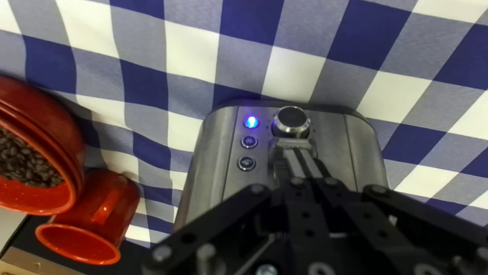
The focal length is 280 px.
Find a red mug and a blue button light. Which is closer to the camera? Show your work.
Red mug: at (103, 214), depth ≈ 29.5 cm
Blue button light: at (251, 122), depth ≈ 20.0 cm
Compare the depths: 20.0 < 29.5
Closer to the camera: blue button light
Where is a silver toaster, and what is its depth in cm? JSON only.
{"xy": [336, 141], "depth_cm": 19.4}
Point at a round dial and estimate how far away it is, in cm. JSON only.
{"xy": [291, 118], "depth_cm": 18.7}
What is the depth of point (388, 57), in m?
0.20
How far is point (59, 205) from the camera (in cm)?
28.4
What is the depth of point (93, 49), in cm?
22.6
